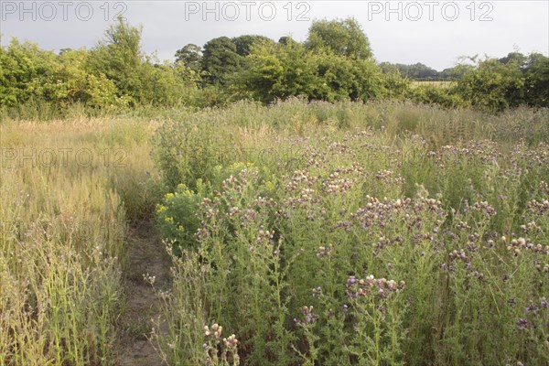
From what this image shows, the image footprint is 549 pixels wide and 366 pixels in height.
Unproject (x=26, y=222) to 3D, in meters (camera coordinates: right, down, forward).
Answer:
(-2.36, 0.38, 4.07)

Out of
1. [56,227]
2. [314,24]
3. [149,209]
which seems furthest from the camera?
[314,24]

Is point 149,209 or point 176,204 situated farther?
point 149,209

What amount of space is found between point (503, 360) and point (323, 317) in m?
1.03

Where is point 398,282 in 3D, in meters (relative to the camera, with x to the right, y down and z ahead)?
(0.69, 0.55, 2.38)

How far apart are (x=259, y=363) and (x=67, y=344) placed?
3.87 ft

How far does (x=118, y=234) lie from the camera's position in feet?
13.5

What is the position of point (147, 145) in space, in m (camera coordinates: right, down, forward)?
(-2.33, -0.68, 7.86)

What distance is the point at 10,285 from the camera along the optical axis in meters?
2.54

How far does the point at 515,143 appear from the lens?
6.94 metres

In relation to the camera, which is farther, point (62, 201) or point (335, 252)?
point (62, 201)

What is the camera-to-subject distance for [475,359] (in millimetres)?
2330

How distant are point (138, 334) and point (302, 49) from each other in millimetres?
17838

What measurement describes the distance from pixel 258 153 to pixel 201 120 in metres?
0.91

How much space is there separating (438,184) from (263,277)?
2550 millimetres

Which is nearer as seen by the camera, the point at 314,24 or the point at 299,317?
the point at 299,317

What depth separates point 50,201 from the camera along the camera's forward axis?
4.55 meters

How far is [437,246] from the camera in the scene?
2.87m

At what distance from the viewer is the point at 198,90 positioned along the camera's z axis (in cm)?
2370

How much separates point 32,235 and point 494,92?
664 inches

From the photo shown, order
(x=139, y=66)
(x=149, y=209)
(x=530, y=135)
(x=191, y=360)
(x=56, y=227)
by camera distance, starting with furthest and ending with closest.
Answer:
(x=139, y=66), (x=530, y=135), (x=149, y=209), (x=56, y=227), (x=191, y=360)

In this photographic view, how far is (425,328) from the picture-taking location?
8.41 ft

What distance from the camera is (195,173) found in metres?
5.32
